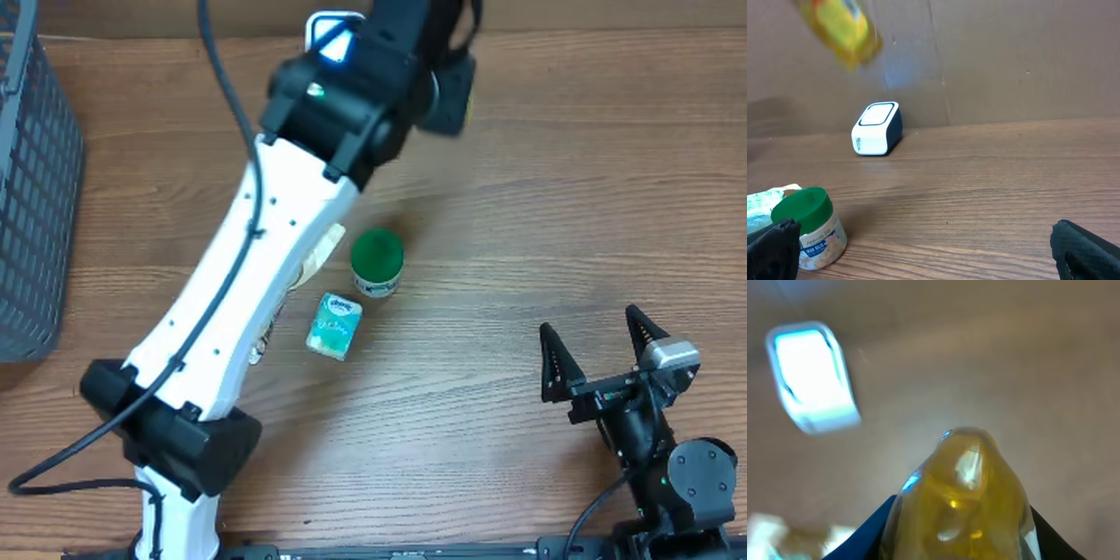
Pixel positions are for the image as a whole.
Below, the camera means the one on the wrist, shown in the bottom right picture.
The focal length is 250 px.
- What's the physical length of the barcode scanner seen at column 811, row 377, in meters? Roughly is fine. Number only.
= 0.16
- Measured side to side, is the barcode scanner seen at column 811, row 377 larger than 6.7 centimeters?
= yep
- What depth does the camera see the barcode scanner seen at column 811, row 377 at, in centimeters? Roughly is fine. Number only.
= 35
